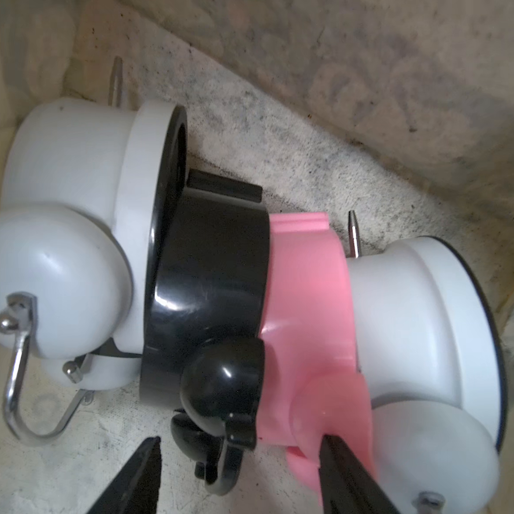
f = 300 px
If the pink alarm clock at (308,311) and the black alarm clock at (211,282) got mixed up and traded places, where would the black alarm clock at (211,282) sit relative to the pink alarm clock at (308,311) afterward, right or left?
right
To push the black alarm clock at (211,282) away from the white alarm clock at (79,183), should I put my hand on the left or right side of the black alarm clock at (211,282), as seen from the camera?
left
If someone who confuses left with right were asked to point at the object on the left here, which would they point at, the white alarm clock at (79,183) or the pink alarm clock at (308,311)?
the pink alarm clock
